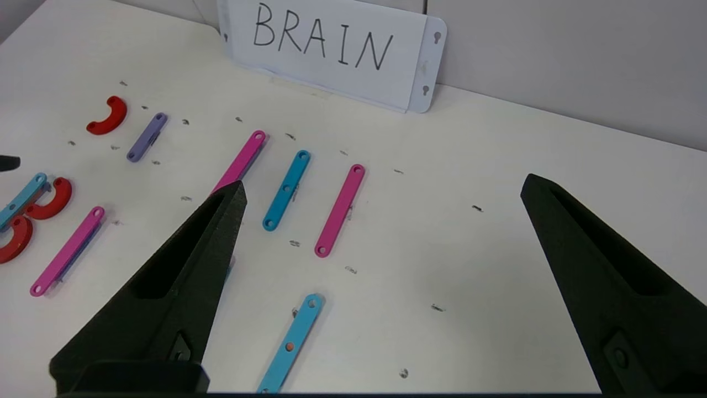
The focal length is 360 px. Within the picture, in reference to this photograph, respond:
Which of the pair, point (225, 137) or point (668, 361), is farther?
point (225, 137)

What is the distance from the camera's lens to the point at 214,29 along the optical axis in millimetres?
620

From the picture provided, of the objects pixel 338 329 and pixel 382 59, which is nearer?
pixel 338 329

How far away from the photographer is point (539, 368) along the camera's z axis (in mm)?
352

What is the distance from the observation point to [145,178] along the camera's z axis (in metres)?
0.508

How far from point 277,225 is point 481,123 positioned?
0.976ft

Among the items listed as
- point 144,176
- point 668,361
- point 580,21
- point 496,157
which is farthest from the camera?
point 144,176

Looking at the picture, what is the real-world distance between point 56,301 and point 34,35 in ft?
1.809

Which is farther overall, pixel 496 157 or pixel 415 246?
pixel 496 157

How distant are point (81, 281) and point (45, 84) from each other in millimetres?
394

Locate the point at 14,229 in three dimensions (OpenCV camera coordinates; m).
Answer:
(-0.467, 0.036, 0.489)

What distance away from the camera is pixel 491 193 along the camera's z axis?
1.423 ft

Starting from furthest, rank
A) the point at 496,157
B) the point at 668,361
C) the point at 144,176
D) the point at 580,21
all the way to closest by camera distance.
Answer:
the point at 144,176
the point at 496,157
the point at 580,21
the point at 668,361

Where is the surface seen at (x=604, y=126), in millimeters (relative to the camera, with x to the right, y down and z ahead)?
(317, -97, 454)

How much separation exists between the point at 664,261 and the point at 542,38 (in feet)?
0.892

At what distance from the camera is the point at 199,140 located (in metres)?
0.524

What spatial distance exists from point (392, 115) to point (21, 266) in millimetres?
535

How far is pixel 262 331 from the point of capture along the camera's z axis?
0.400m

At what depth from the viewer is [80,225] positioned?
1.600 feet

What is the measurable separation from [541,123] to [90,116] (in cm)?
67.5

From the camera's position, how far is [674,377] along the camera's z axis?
7.3cm

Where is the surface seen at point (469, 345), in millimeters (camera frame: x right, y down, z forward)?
(117, 147, 369)

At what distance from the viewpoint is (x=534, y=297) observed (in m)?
0.380
